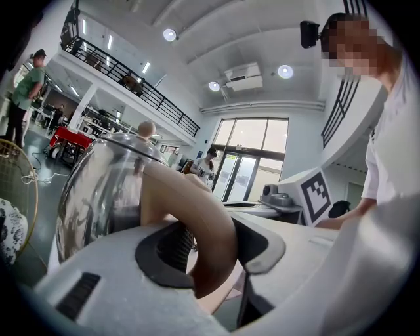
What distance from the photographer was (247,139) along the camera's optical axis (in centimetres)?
442.9

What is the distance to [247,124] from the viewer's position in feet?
15.296

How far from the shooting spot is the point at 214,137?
5.379m

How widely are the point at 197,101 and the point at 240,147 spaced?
3832 mm

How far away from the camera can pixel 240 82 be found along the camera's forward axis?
3.449 metres

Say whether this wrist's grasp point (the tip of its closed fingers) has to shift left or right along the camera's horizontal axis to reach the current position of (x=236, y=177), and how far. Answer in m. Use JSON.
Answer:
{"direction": "right", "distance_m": 1.128}

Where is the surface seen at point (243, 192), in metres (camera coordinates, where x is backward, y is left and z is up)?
(-3.882, -1.337, -1.072)

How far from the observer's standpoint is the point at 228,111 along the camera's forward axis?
5090 millimetres

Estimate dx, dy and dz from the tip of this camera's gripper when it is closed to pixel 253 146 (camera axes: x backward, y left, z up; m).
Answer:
(-4.047, -1.907, 0.936)

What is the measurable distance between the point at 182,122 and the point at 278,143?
16.027 feet

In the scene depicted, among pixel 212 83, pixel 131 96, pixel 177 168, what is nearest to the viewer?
pixel 131 96

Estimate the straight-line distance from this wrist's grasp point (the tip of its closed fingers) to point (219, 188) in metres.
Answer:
4.500

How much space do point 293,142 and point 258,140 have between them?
58.42 inches

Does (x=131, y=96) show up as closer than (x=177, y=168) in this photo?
Yes

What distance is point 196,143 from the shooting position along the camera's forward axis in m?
5.795

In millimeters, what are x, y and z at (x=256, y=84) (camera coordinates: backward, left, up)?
(-3247, -1957, 3475)

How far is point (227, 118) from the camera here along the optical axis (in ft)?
17.769

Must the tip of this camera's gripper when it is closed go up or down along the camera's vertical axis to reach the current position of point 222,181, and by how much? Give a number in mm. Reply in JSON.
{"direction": "down", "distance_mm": 636}

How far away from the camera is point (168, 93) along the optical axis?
13.433ft

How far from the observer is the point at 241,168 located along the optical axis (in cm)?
422.8

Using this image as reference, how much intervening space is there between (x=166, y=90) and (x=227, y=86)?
3015 mm

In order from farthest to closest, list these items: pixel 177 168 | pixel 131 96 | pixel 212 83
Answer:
1. pixel 177 168
2. pixel 212 83
3. pixel 131 96

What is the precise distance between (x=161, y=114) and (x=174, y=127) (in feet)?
3.009

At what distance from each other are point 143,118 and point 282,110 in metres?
6.372

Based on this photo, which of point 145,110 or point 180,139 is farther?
point 180,139

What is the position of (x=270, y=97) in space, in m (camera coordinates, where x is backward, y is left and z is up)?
(-3.760, -2.848, 3.313)
